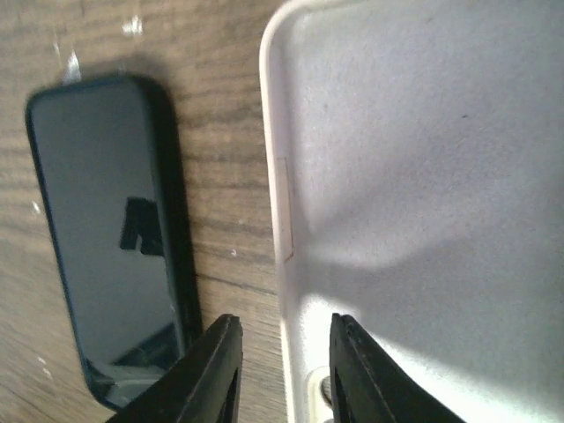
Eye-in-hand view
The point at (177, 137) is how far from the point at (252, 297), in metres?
Approx. 0.06 metres
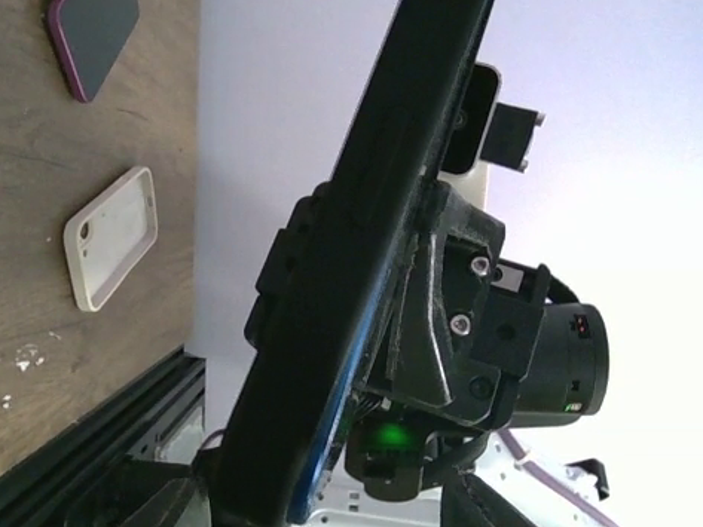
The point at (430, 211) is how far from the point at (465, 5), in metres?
Approx. 0.05 metres
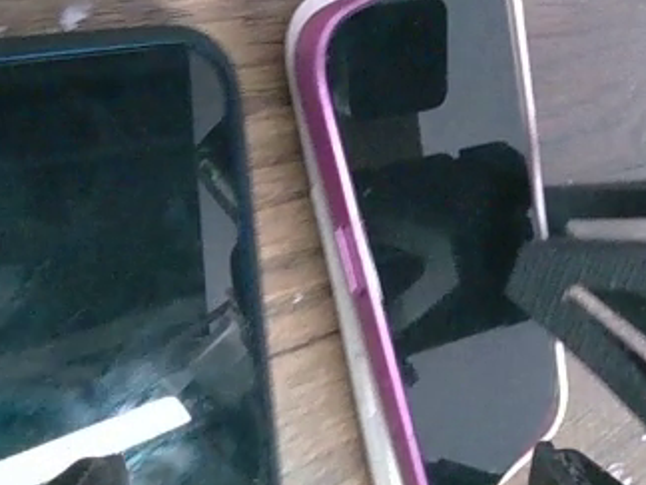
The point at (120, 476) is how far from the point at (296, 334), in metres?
Approx. 0.09 metres
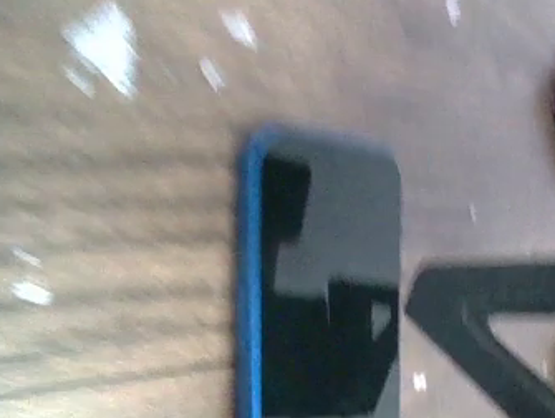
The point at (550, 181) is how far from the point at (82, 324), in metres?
Approx. 0.27 metres
